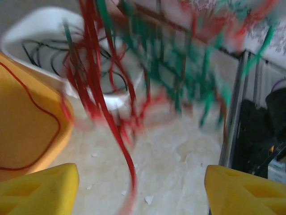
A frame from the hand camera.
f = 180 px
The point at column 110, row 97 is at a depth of twenty-eight centimetres.
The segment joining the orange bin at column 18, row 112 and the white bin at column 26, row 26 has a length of seventeen centimetres.
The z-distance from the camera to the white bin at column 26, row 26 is thirty-three centimetres.
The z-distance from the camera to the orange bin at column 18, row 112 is thirty centimetres.
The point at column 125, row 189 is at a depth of twenty-eight centimetres.
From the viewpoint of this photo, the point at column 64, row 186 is eight centimetres away.
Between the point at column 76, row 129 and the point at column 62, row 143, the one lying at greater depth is the point at column 76, row 129.
